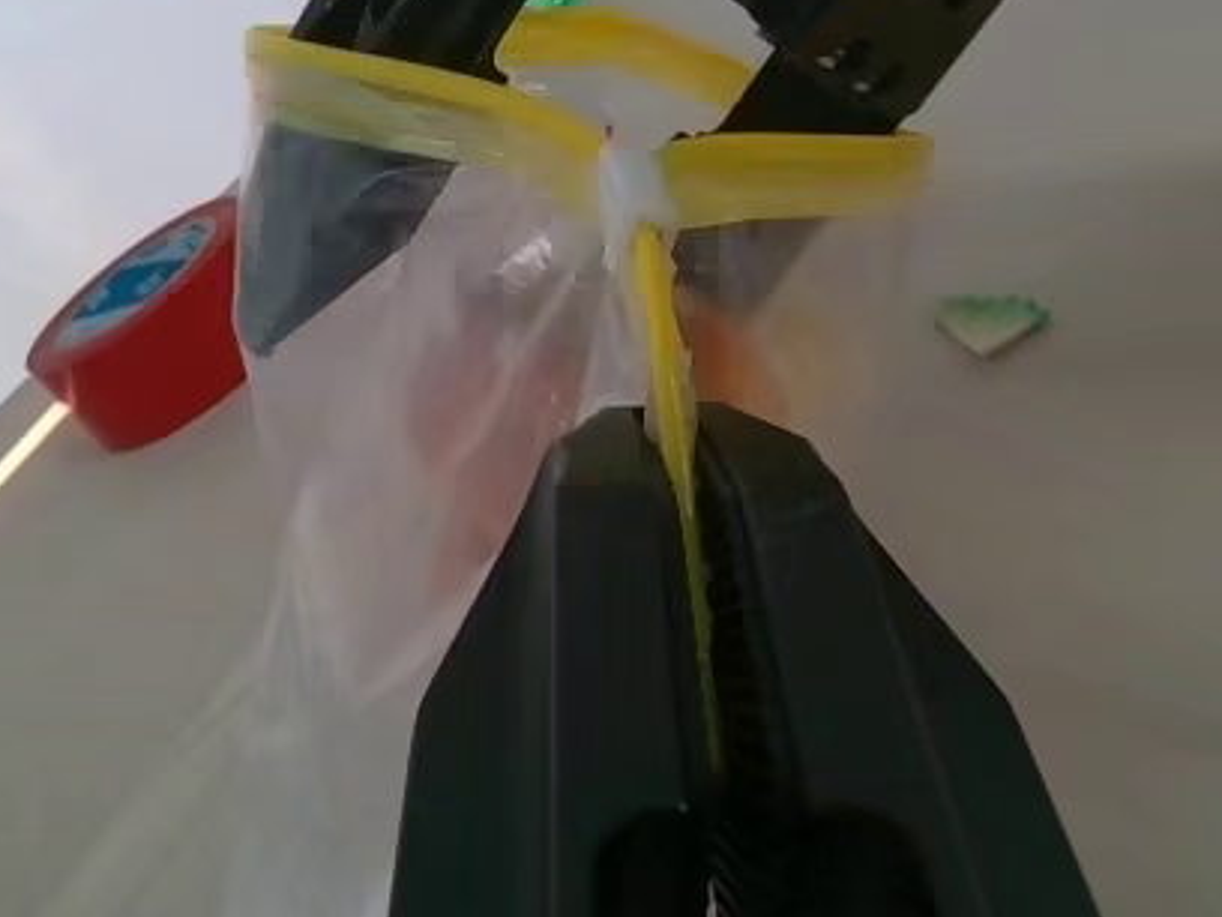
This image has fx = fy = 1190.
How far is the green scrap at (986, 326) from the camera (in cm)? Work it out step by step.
True size ≈ 2.2 cm
Opposite edges: (935, 323), (1040, 330)
Apparent size = sqrt((1040 - 935)^2 + (330 - 323)^2) = 105 px
Depth = focal length * true size / apparent size = 1190 * 2.2 / 105 = 24.9 cm
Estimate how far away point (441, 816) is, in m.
0.061
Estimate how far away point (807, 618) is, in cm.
6.7
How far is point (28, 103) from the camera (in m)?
0.811
